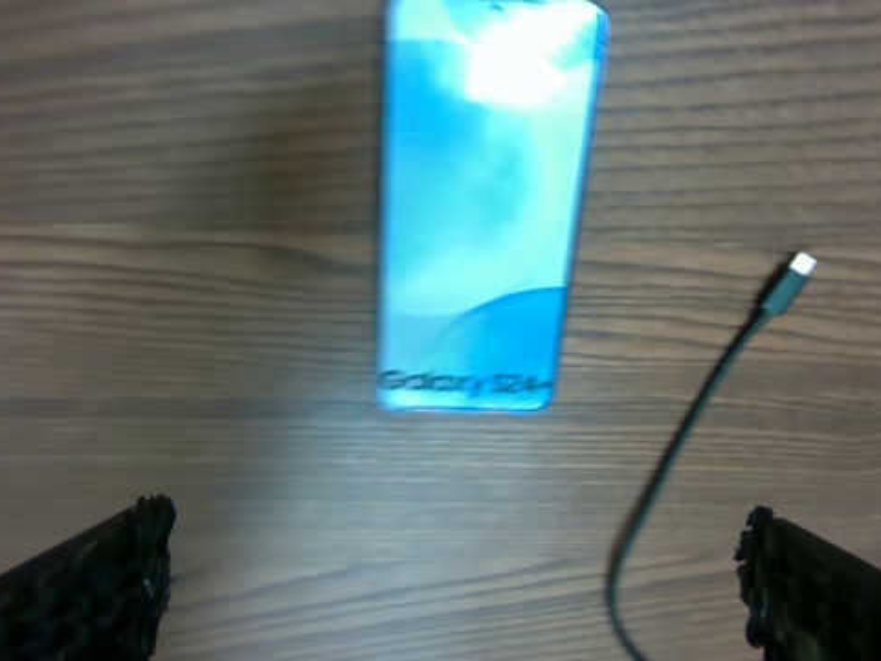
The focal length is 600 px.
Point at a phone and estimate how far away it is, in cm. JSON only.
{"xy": [494, 61], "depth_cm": 20.3}
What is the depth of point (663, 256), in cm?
24.4
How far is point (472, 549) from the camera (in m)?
0.295
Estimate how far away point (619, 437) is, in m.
0.276
